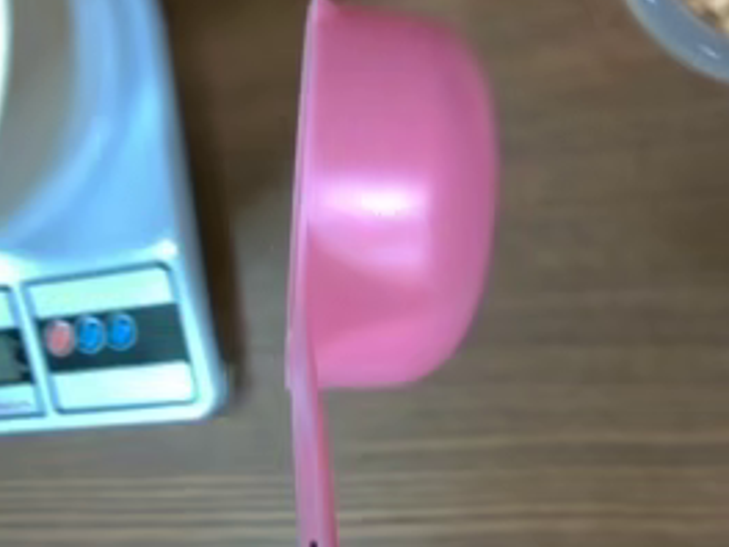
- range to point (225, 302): 347 mm
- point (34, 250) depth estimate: 345 mm
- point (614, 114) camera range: 297 mm
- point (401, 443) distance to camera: 329 mm
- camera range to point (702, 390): 295 mm
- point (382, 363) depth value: 150 mm
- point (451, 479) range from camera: 324 mm
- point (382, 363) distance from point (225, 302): 205 mm
